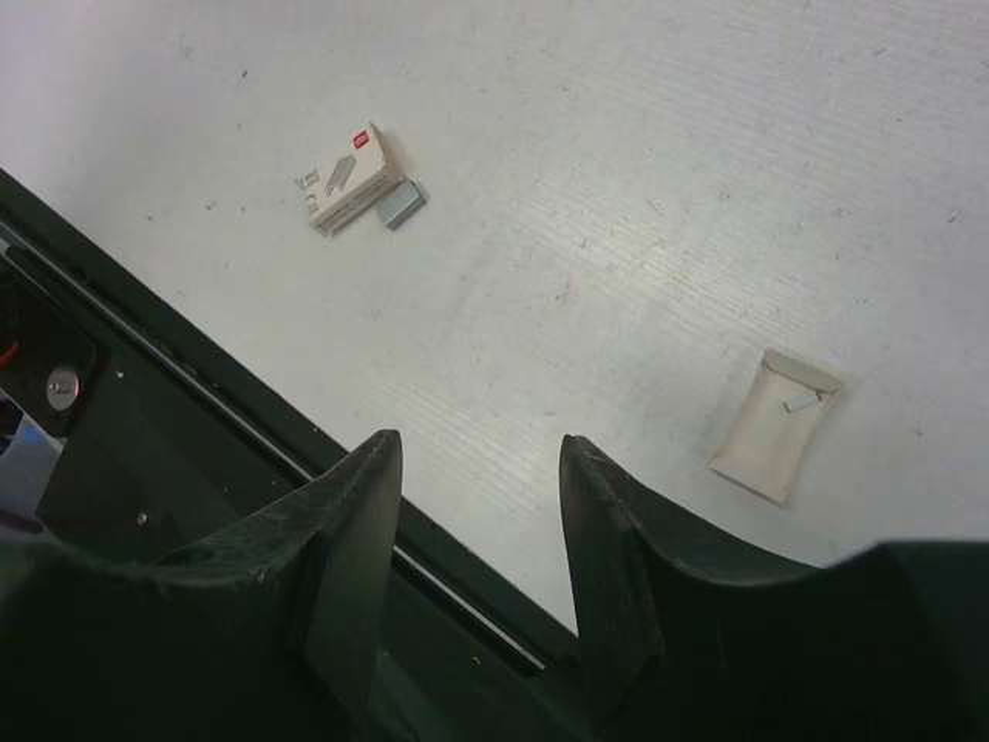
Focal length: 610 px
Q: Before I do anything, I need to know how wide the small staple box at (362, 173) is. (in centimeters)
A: 2.9 cm
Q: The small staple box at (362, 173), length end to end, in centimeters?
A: 5.2 cm
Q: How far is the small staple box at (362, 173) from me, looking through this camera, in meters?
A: 0.300 m
